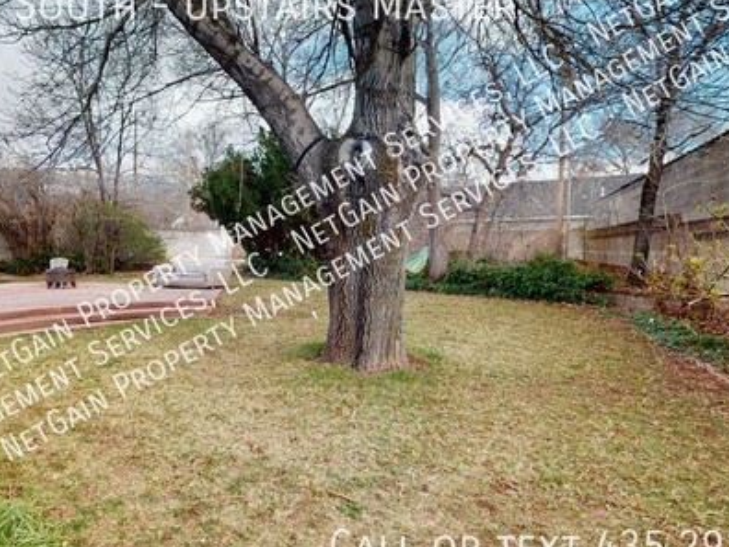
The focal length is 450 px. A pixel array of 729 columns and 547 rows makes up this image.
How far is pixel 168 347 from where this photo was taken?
470cm

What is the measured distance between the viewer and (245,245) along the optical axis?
47.2 ft

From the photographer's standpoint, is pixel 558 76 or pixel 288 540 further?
pixel 558 76

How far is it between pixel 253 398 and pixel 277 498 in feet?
4.34

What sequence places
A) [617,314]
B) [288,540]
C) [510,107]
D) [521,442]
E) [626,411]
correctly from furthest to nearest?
[510,107] > [617,314] > [626,411] > [521,442] > [288,540]

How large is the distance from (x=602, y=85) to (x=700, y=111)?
1.03m

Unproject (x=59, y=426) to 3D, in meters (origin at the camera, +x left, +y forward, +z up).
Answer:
(2.04, 2.73, -1.03)

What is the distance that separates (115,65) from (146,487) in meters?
4.50

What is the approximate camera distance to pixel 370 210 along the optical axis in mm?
3876

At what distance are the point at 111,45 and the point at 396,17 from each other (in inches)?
117

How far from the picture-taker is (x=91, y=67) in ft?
14.6

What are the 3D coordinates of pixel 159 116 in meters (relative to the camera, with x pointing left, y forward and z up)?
(2.39, 4.89, 1.81)

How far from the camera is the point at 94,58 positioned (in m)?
4.29

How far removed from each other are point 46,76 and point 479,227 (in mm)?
12486

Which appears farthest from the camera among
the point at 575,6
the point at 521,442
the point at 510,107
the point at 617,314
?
the point at 510,107

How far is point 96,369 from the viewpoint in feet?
12.5

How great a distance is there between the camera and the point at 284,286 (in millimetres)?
11389

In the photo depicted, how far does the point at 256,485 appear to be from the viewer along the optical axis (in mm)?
2291

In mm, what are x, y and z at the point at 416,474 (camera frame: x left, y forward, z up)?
(-256, 2558, -1097)

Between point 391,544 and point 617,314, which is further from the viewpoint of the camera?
point 617,314

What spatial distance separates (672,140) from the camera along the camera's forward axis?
7.64 metres

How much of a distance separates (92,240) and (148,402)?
445 inches

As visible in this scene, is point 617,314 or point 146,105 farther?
point 617,314
